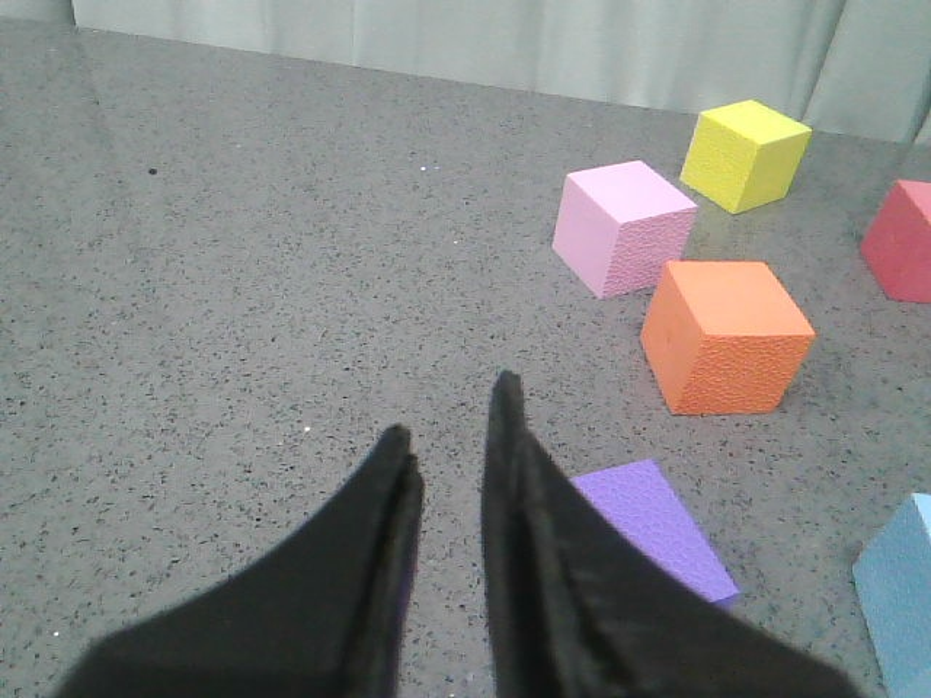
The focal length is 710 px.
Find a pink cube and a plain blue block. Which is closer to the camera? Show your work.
Pink cube: pixel (626, 221), depth ≈ 42.7 cm
Plain blue block: pixel (893, 566), depth ≈ 29.5 cm
Comparison: 29.5 < 42.7
Closer to the camera: plain blue block
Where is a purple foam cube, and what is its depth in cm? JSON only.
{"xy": [632, 495], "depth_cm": 27.6}
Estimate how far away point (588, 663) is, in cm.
6.5
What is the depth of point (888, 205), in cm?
50.3
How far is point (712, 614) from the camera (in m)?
0.07
